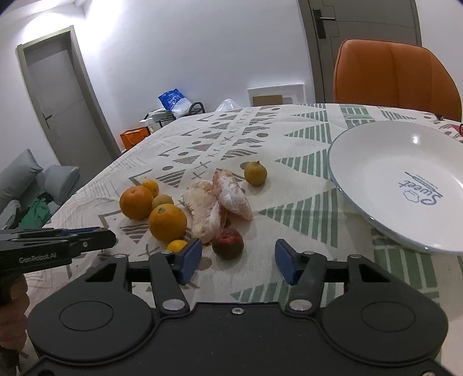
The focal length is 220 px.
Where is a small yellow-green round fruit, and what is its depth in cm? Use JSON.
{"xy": [254, 171], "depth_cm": 22.7}
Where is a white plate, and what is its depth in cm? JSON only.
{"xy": [399, 173], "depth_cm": 18.6}
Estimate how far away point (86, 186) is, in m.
0.361
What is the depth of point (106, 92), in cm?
207.5
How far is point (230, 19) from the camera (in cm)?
123.2
